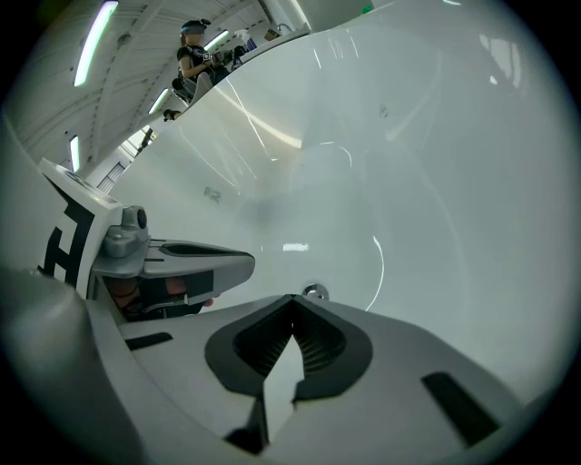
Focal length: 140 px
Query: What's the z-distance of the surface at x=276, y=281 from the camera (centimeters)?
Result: 35.8 cm
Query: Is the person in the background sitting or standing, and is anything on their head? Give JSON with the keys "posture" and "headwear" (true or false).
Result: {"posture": "sitting", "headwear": true}
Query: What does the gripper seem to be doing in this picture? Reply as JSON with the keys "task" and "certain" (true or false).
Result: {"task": "working inside a large glossy white basin, possibly cleaning or inspecting it", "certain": false}
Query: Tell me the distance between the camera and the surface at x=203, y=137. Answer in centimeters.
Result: 39.9 cm
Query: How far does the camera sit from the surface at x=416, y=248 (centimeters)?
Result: 22.8 cm
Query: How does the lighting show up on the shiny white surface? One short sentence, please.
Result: The overhead lights leave bright streaks and curved reflections on the glossy white surface.
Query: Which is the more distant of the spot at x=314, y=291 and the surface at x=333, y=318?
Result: The spot at x=314, y=291
